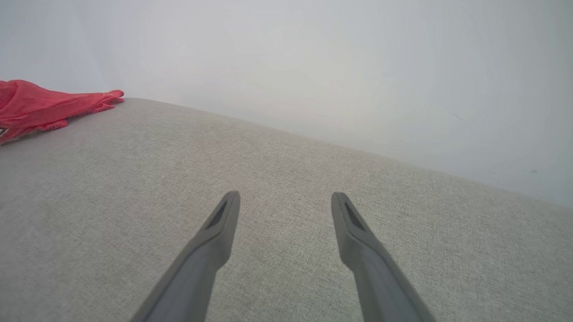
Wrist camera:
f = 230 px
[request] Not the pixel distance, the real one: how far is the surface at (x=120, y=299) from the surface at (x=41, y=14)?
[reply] 924mm.
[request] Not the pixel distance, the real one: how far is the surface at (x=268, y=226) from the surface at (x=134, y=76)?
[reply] 753mm.
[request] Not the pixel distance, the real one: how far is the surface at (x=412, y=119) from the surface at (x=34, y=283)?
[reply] 513mm.
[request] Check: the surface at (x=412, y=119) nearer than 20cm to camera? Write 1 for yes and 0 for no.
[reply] 0
